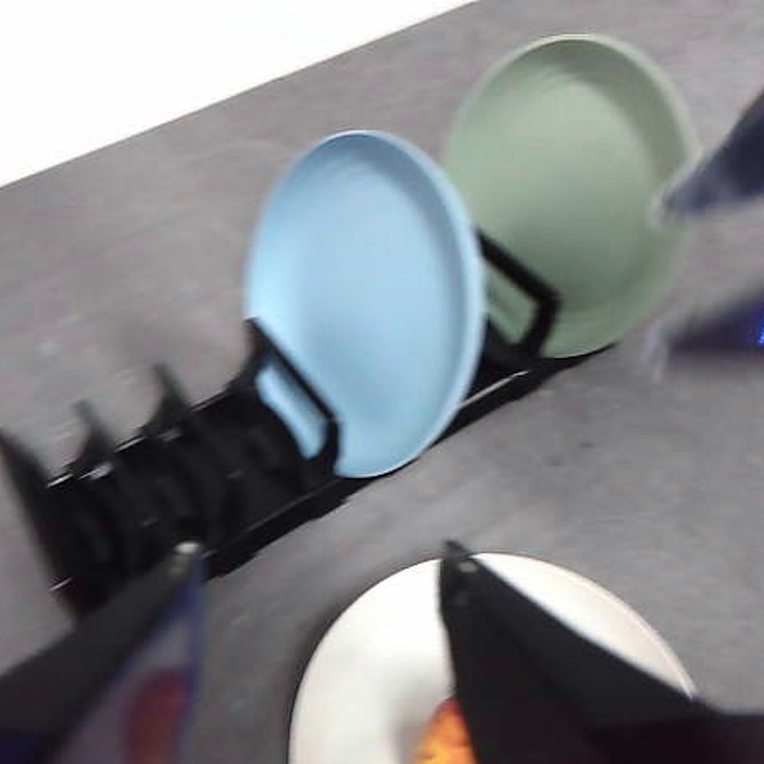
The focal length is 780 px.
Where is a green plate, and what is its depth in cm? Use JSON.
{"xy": [566, 172], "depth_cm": 52.1}
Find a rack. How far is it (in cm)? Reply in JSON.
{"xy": [139, 497], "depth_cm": 48.7}
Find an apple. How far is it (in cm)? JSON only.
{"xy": [444, 761], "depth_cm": 34.1}
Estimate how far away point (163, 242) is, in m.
0.680
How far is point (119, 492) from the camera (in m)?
0.489
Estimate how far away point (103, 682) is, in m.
0.086
